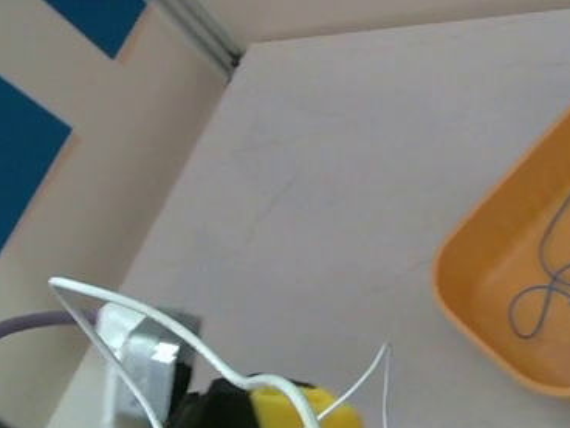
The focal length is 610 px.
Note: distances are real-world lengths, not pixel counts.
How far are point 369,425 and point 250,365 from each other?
15.2 cm

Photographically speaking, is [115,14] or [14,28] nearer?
[14,28]

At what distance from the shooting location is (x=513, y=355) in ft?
1.446

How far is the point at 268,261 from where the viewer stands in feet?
2.150

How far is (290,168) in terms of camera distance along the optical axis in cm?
71.4

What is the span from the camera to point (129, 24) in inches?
33.21

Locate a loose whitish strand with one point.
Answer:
(360, 380)

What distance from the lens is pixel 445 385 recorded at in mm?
467

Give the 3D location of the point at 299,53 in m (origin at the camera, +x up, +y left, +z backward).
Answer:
(0.210, -0.020, -0.820)

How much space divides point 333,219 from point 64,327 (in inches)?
16.02

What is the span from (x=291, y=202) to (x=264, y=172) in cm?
7.2

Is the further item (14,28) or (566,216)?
(14,28)

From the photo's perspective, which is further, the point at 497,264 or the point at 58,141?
the point at 58,141

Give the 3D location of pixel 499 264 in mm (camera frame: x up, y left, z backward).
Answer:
(-41, -174, -484)

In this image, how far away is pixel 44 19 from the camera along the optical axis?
761 mm

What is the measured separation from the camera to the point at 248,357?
602 mm

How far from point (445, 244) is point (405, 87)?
0.878ft

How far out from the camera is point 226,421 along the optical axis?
0.322m
